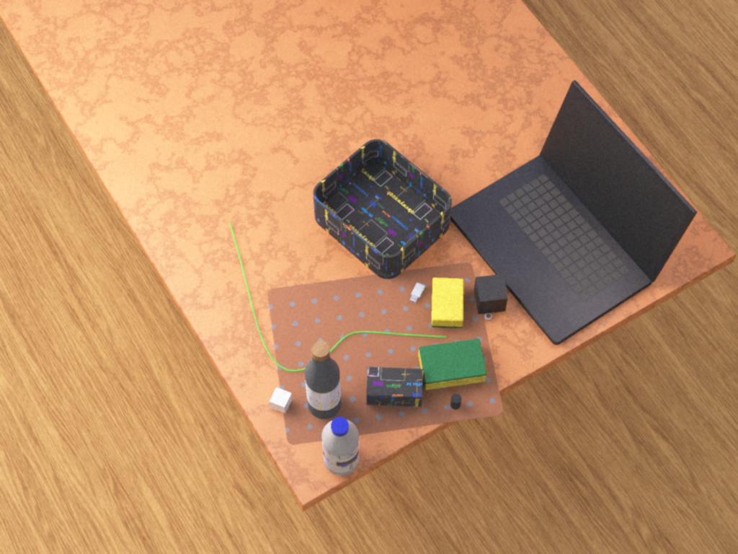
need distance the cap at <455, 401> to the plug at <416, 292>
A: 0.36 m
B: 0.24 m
B
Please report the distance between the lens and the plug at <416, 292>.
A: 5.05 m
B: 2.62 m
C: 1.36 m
B
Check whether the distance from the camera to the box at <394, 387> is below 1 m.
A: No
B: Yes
A
